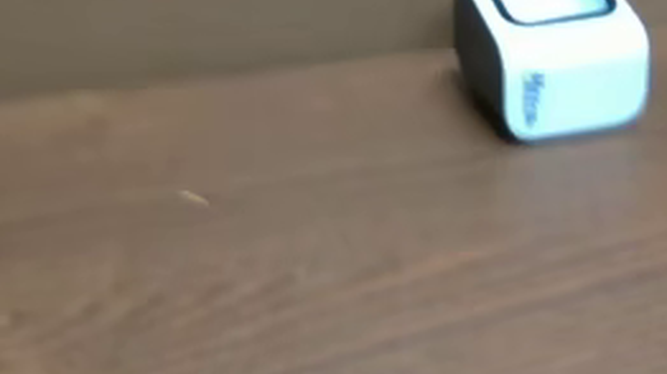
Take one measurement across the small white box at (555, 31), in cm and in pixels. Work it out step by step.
Physical span ≈ 10.8 cm
Opposite edges: (457, 47), (638, 18)
Span in pixels = √((638 - 457)² + (47 - 18)²) = 183 px
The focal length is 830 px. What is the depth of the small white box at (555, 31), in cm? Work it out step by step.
Depth = focal length · physical span / span in pixels = 830 · 10.8 / 183 = 49.0 cm
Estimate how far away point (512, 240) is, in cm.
40.9
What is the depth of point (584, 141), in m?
0.490
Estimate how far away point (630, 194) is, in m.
0.438
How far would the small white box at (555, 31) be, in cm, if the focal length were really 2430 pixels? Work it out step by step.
Depth = focal length · physical span / span in pixels = 2430 · 10.8 / 183 = 143.4 cm
